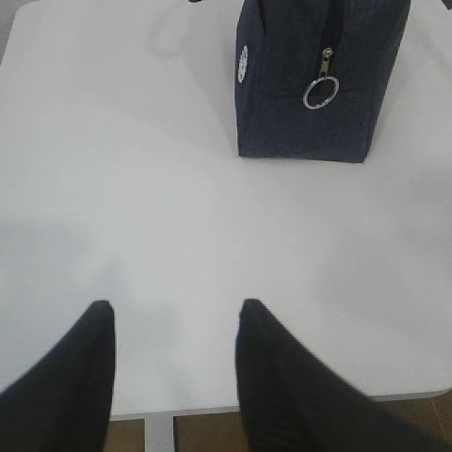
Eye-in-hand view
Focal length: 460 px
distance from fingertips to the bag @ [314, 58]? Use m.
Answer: From the end effector fingertips to the bag @ [314, 58] it is 0.313 metres.
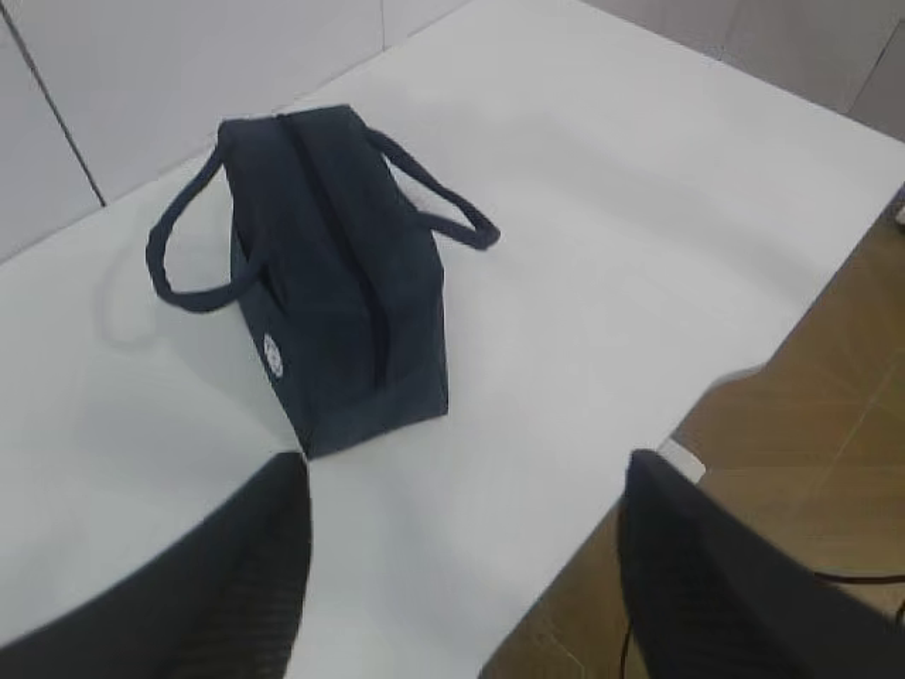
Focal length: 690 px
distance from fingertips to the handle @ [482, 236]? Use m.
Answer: From the end effector fingertips to the handle @ [482, 236] it is 0.409 metres.
